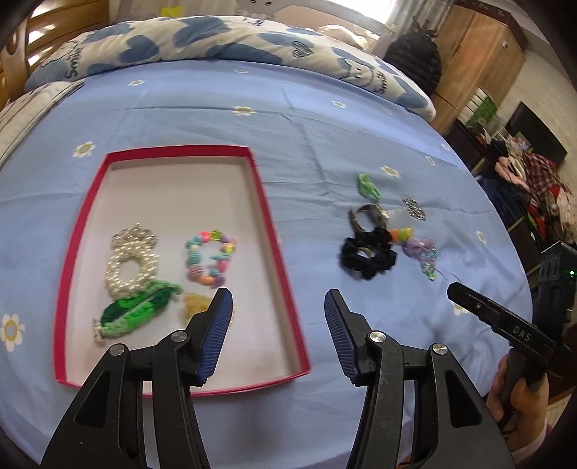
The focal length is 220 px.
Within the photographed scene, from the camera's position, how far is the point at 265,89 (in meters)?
0.49

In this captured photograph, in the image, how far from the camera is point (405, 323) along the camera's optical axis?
0.728 ft

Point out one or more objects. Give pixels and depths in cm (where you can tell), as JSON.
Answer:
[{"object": "pearl bracelet", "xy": [131, 265]}, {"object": "wardrobe", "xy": [480, 53]}, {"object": "red-rimmed box", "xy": [267, 217], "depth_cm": 23.6}, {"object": "folded blue-and-white quilt", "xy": [216, 39]}, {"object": "pastel bead bracelet", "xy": [211, 257]}]

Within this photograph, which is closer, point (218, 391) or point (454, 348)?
point (218, 391)

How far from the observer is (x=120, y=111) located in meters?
0.32

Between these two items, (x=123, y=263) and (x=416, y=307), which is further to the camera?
(x=416, y=307)

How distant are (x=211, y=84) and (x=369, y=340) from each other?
0.61 metres

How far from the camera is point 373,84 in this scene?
29.06 inches

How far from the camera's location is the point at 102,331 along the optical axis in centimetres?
12.8

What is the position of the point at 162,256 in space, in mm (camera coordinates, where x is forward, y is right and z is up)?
(201, -116, -18)

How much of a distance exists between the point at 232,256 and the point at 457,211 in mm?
561

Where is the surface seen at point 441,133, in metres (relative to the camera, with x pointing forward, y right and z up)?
(1.538, 1.562, 1.005)

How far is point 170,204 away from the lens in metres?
0.24

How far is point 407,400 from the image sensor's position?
0.16 metres

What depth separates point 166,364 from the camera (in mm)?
59

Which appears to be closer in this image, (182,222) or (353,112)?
(182,222)

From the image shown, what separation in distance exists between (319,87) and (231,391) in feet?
2.69

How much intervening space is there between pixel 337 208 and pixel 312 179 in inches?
2.44
